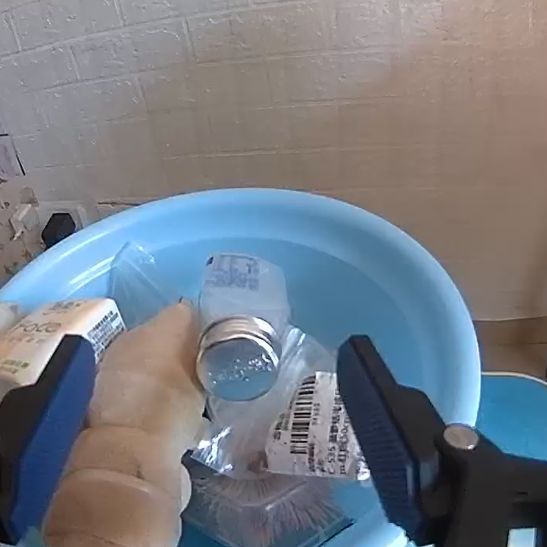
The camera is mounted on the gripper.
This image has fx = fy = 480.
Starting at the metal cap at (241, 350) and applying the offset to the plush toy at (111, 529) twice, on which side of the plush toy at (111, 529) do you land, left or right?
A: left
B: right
A
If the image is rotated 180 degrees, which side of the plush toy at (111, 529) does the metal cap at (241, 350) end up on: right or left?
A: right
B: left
B
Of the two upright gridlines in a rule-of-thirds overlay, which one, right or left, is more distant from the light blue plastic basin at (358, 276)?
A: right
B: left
B
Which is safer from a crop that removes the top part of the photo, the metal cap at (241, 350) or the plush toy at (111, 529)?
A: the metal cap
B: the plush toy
B
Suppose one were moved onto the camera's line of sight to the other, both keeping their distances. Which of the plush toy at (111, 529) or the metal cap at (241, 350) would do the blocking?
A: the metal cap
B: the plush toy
B
